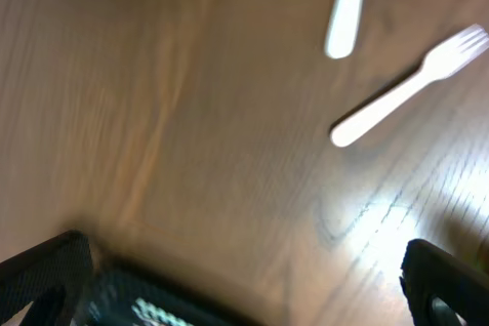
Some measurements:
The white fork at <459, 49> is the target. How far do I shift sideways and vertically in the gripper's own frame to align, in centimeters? right: 19.5 cm and up: 2.1 cm
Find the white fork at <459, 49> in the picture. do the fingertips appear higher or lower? lower
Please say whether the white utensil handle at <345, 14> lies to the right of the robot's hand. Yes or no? yes
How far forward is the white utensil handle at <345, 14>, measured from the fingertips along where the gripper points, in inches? about 10.4 in
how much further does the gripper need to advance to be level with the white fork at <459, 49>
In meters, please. about 0.237 m
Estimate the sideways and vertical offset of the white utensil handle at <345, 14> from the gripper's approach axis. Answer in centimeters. right: 9.5 cm and up: 4.9 cm
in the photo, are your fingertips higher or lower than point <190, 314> higher
